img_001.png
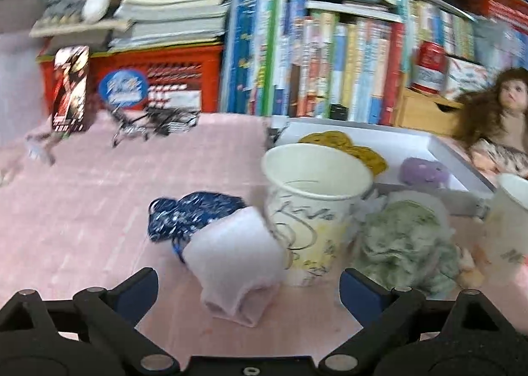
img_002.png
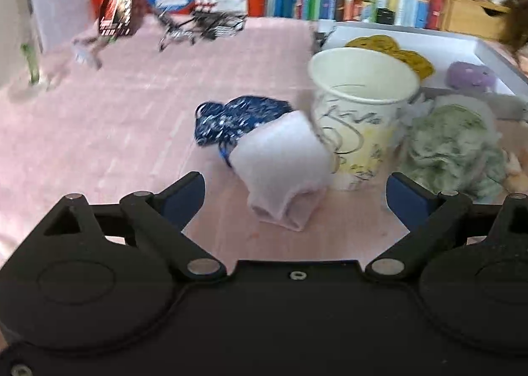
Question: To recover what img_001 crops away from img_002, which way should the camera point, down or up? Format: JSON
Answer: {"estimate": "down"}

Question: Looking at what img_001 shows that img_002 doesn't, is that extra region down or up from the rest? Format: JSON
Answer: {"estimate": "up"}

